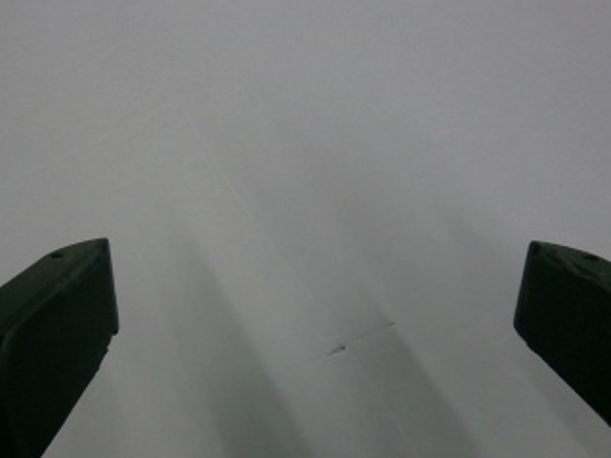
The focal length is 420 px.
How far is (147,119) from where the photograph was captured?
0.553ft

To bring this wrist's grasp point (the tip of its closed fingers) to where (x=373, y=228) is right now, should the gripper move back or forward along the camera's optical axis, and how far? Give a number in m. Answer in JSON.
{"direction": "forward", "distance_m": 0.035}

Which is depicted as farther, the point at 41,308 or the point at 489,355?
the point at 489,355

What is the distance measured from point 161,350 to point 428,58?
0.524ft

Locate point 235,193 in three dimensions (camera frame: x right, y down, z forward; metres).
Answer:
(-0.026, -0.013, 0.153)

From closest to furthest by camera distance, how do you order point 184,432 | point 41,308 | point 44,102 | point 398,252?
point 41,308
point 184,432
point 398,252
point 44,102

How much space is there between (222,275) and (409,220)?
0.224 ft

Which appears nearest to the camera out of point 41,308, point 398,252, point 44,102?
point 41,308

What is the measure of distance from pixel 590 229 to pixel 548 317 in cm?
8.0

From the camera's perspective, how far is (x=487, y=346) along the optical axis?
0.428ft

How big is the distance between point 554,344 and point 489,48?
0.146 m

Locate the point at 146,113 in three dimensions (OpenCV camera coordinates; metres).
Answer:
(-0.067, -0.049, 0.170)

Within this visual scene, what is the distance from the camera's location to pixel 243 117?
0.169 m

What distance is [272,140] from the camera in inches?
6.45

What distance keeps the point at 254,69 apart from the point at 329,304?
10.9cm

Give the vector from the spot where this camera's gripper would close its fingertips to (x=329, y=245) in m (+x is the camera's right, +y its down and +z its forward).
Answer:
(0.006, -0.003, 0.032)

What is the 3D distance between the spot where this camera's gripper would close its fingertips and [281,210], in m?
0.042

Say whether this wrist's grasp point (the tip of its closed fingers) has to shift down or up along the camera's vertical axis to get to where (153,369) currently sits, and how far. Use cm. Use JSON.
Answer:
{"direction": "down", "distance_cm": 3.5}

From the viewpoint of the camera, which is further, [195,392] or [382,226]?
[382,226]

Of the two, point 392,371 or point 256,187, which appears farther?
point 256,187

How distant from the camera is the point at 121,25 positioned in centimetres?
19.4

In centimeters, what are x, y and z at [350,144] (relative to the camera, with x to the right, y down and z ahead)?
(1.7, -3.3, 16.3)

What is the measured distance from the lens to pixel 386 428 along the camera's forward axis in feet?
0.394

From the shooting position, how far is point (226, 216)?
14.9cm

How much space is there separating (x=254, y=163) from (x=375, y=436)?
101mm

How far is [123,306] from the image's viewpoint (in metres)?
0.134

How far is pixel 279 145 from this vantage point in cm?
16.3
